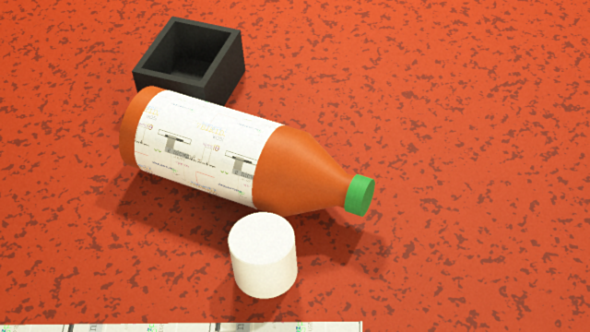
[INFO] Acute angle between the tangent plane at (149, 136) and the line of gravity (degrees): 43
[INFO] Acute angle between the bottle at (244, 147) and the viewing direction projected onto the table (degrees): 62
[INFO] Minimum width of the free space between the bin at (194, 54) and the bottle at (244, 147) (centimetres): 1.1
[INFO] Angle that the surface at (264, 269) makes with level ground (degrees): 89
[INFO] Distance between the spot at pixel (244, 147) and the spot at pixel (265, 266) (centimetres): 9.7
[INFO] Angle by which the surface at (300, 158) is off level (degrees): 30
